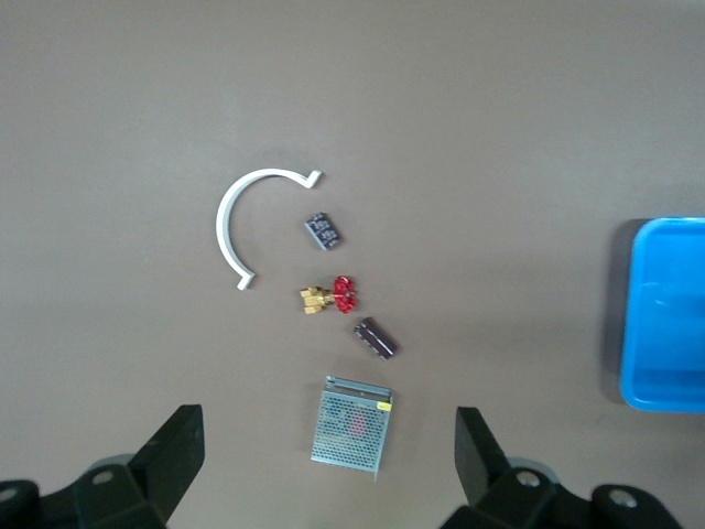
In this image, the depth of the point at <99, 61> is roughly 59 centimeters.
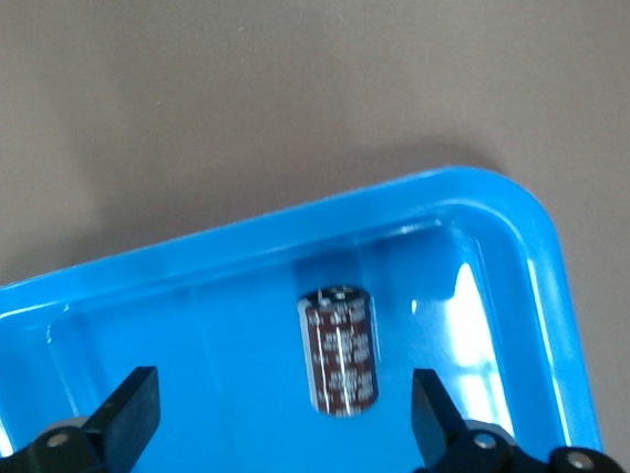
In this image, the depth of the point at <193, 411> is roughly 22 centimeters.
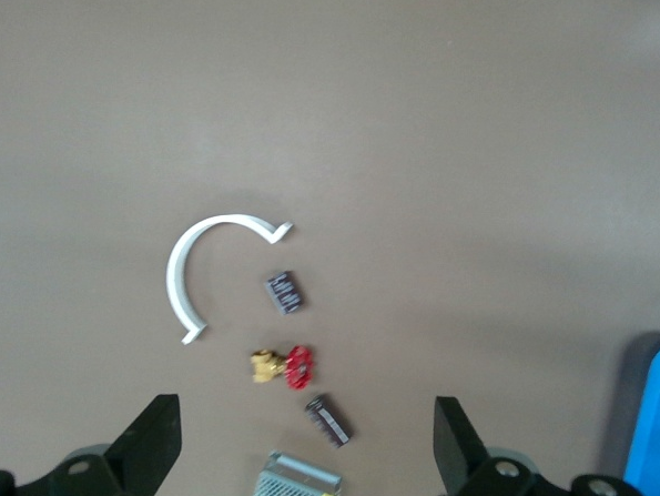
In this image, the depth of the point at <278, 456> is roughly 56 centimeters.
